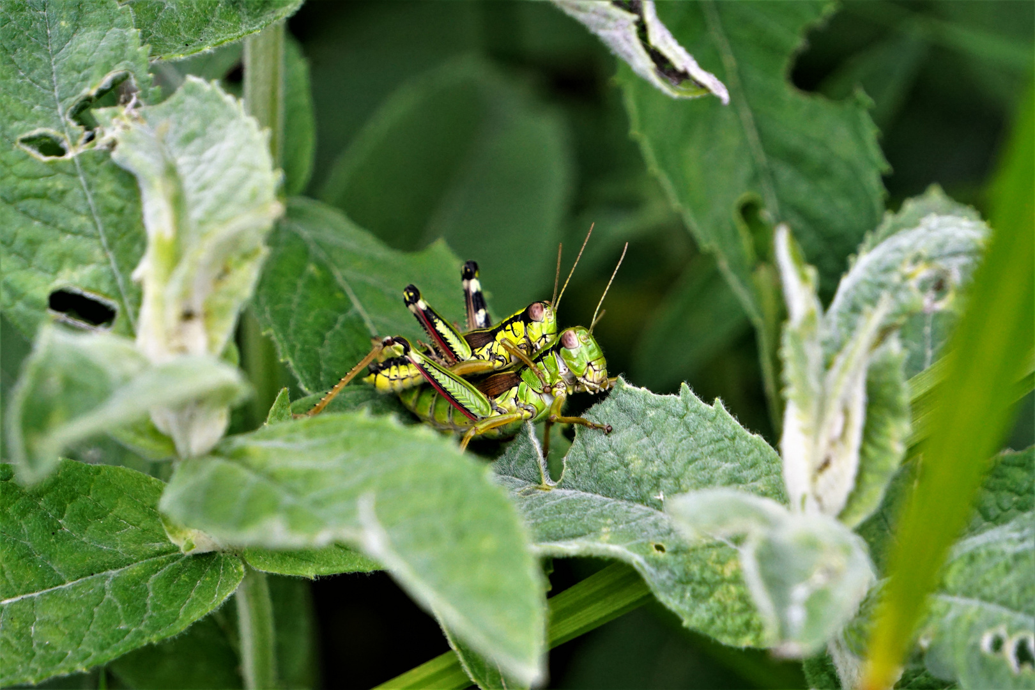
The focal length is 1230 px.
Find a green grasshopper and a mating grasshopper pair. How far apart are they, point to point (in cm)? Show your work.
Green grasshopper: at (498, 390), depth ~ 14.5 cm
Mating grasshopper pair: at (492, 352), depth ~ 14.8 cm
Gap in the image plane ~ 0.4 cm
Depth gap = 14.8 - 14.5 = 0.3 cm
Distance = sqrt(gap in the image plane**2 + depth gap**2) = sqrt(0.4**2 + 0.3**2) = 0.5 cm
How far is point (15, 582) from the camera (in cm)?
10.5
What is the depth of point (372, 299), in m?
0.138
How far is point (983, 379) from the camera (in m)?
0.077
